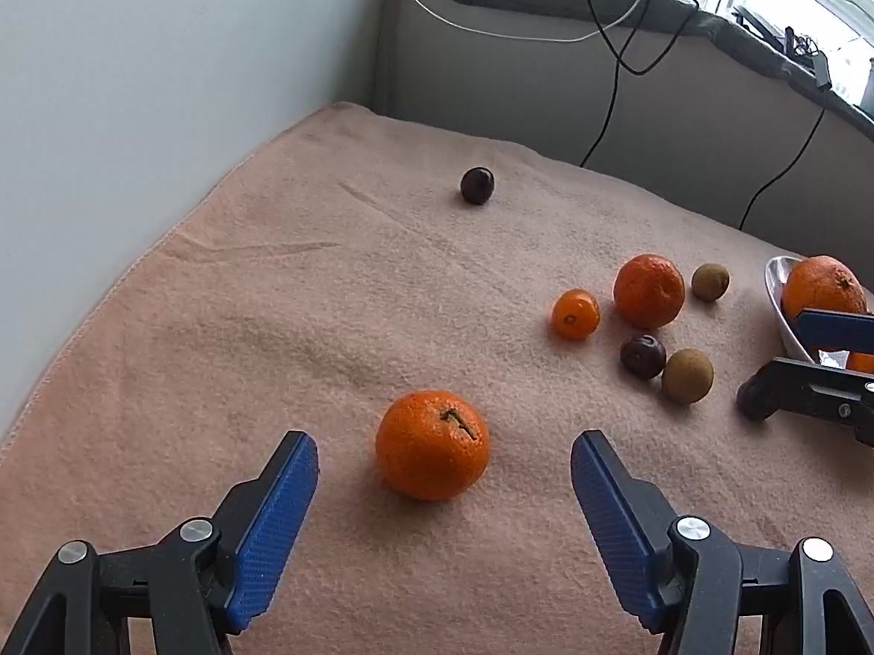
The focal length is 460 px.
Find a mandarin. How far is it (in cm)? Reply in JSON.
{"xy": [432, 446], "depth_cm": 13.3}
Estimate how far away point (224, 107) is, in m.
0.221
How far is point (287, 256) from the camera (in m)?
0.222
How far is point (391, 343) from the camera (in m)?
0.193
